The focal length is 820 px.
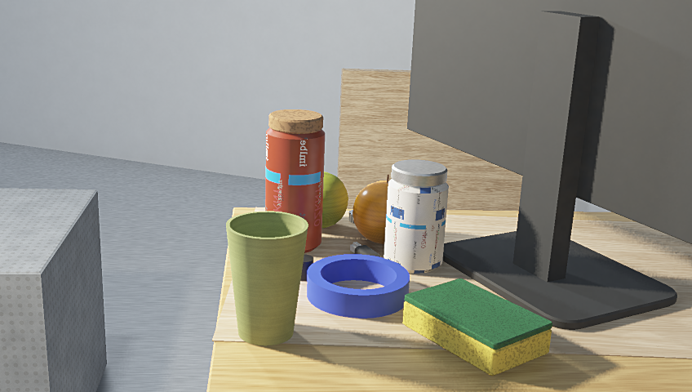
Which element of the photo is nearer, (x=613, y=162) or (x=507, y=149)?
(x=613, y=162)

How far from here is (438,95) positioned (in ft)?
3.371

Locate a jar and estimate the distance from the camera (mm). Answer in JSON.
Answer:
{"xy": [296, 168], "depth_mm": 884}

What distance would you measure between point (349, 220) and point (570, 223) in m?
0.296

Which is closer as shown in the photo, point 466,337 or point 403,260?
point 466,337

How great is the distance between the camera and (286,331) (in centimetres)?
72.0

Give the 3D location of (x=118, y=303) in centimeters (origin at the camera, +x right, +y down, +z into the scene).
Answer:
(-77.6, 36.7, 279.7)

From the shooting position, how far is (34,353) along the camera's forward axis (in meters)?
1.747

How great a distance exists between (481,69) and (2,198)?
1595mm

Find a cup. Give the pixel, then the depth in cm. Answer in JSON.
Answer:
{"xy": [266, 273], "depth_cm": 68.7}

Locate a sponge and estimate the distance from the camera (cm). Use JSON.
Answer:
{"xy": [477, 325], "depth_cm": 70.1}

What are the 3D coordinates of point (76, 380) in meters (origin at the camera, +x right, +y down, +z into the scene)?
(-0.666, 0.456, 2.021)

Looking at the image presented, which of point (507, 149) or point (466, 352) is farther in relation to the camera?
point (507, 149)

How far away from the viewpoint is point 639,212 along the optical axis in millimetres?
765

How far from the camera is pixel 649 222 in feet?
2.482

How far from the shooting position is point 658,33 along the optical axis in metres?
0.723

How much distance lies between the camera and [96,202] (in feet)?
7.320

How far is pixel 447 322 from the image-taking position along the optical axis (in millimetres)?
712

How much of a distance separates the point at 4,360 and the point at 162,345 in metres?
0.805

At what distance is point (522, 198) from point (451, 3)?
26.6 cm
